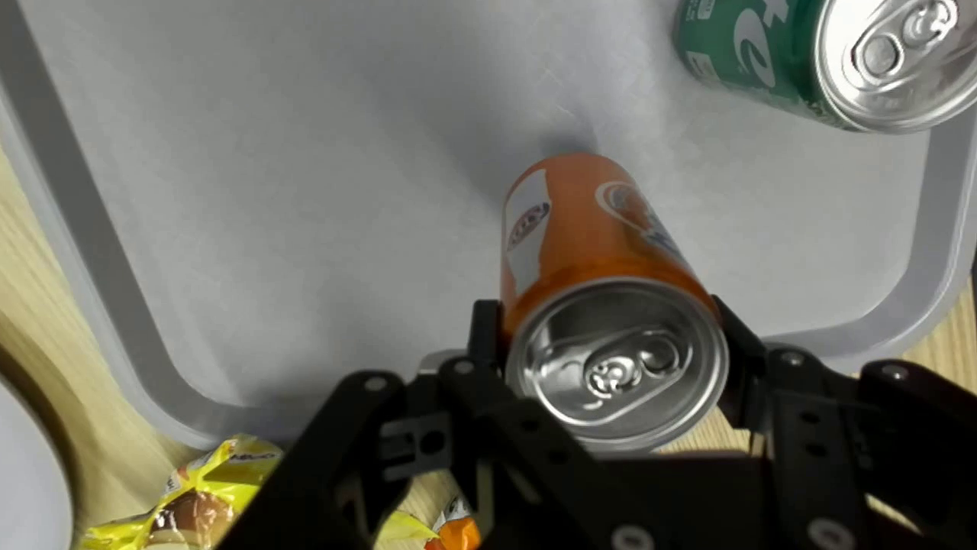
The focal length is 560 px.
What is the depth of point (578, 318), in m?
0.14
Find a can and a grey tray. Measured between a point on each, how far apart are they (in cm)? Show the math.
Can: pixel (612, 331), depth: about 13.9 cm
Grey tray: pixel (269, 150), depth: about 24.5 cm
Gap across the image: about 14.5 cm
Depth gap = 24.5 - 13.9 = 10.6 cm
Distance = sqrt(gap across the image^2 + depth gap^2) = sqrt(14.5^2 + 10.6^2) = 18.0 cm
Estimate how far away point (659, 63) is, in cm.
23.8
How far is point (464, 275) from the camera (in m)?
0.27
